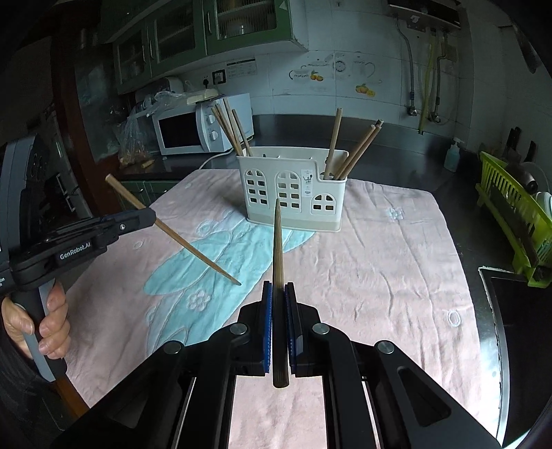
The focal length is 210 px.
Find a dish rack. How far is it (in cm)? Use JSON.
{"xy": [288, 173], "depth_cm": 34.5}
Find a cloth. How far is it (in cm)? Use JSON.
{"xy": [388, 276], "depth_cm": 30.5}
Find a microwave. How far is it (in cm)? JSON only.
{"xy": [186, 128], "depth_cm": 84.0}
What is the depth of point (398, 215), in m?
0.425
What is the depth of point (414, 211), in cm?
43.3
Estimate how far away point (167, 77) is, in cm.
84.5
